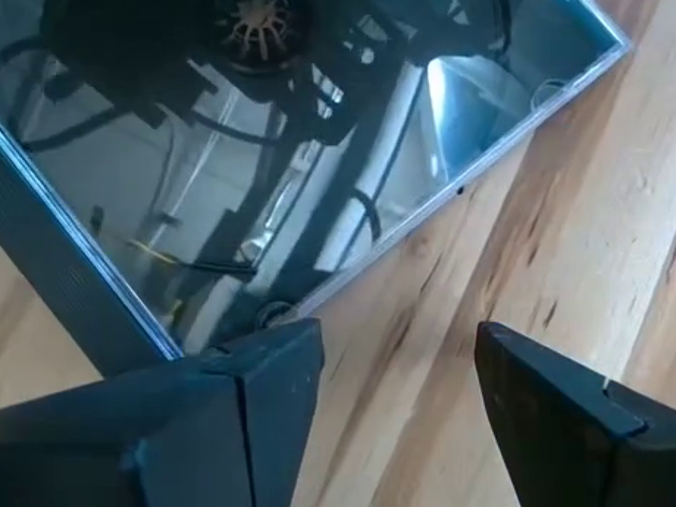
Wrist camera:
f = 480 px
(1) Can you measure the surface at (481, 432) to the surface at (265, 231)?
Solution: approximately 0.076 m
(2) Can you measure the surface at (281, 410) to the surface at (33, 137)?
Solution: approximately 0.099 m
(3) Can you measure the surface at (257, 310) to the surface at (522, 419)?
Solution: approximately 0.068 m
